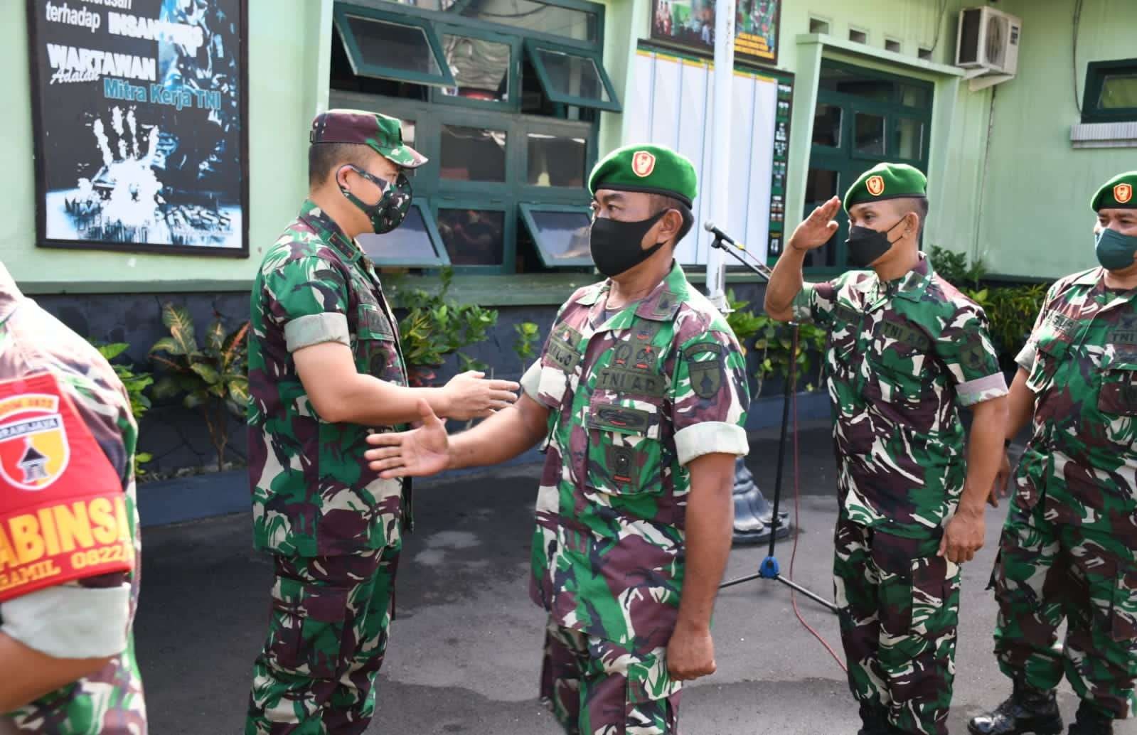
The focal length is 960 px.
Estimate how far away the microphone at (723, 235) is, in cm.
446.1
